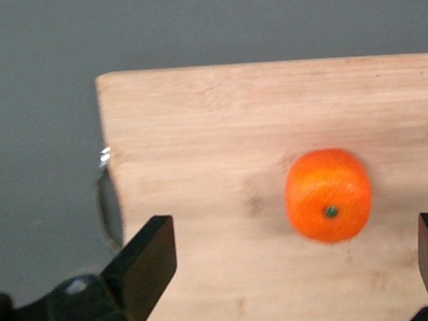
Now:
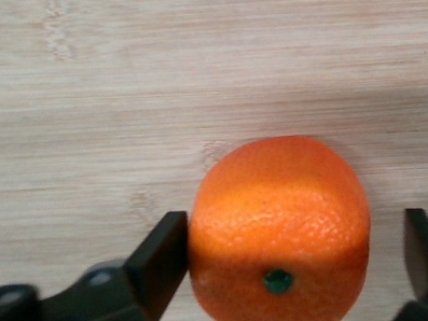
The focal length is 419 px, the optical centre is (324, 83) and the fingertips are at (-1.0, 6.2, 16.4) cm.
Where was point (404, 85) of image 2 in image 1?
[388, 122]
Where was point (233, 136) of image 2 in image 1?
[299, 149]
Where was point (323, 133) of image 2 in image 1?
[347, 146]
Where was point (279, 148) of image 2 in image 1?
[327, 154]
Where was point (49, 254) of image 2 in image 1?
[197, 214]
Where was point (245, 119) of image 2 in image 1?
[306, 140]
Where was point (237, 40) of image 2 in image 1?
[303, 100]
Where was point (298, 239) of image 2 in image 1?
[340, 193]
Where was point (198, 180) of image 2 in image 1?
[281, 172]
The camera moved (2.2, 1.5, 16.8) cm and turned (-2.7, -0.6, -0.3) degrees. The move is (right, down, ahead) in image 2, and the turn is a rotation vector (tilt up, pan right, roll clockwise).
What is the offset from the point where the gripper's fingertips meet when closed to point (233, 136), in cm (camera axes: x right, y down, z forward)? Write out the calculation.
Match in image 1: (299, 149)
Lens distortion: small
Without the rotation = (299, 149) rotated by (2.7, 0.6, 0.3) degrees = (303, 129)
Parallax in x = 303 − 233 = 70 px
Pixels from centre = 303 − 324 = -21 px
Depth = (focal length × move right − pixels from centre × move ahead) / parallax = (419 × 2.2 − (-21) × 16.8) / 70 = (921.8 − (-352.8)) / 70 = 1274.6 / 70 = 18.2 cm
Right of the camera = (x − centre x) × depth / focal length = (233 − 324) × 18.2 / 419 = -4.0 cm
Down from the camera = (y − centre y) × depth / focal length = (136 − 83) × 18.2 / 419 = 2.3 cm
Offset = (right, down, depth) − fingertips = (-4.0, 2.3, 18.2) − (-1.0, 6.2, 16.4) = (-3.0, -3.9, 1.8) cm
Between the fingers? no
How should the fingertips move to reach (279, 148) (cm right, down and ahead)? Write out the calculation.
Match in image 1: (327, 154)
Lens distortion: small
Without the rotation = (327, 154) rotated by (2.7, 0.6, 0.3) degrees = (331, 134)
Parallax in x = 331 − 279 = 52 px
Pixels from centre = 331 − 324 = 7 px
Depth = (focal length × move right − pixels from centre × move ahead) / parallax = (419 × 2.2 − 7 × 16.8) / 52 = (921.8 − 117.6) / 52 = 804.2 / 52 = 15.5 cm
Right of the camera = (x − centre x) × depth / focal length = (279 − 324) × 15.5 / 419 = -1.7 cm
Down from the camera = (y − centre y) × depth / focal length = (148 − 83) × 15.5 / 419 = 2.4 cm
Offset = (right, down, depth) − fingertips = (-1.7, 2.4, 15.5) − (-1.0, 6.2, 16.4) = (-0.7, -3.8, -0.9) cm
Between the fingers? no
